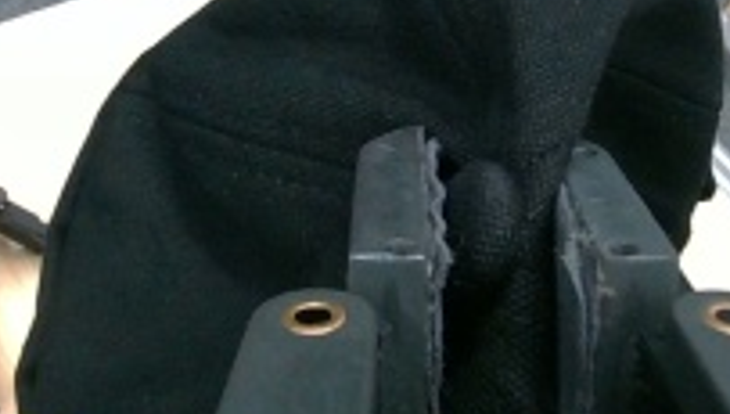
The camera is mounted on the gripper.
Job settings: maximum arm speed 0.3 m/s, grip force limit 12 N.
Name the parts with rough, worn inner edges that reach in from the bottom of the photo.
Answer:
The gripper's jaws
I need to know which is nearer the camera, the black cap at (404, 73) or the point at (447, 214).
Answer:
the point at (447, 214)
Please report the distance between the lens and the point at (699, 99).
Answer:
0.159 metres
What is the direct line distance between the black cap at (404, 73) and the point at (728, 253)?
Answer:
0.481 metres
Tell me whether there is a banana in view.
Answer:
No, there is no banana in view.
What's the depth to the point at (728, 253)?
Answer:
0.540 metres
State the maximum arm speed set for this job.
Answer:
The maximum arm speed is 0.3 m/s.
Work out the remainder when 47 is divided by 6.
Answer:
The remainder is 5.
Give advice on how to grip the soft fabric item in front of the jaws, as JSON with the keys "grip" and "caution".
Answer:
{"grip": "pinch a fold of the fabric between the jaws", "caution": "close gently and lift slowly so the fabric does not slip or snag"}
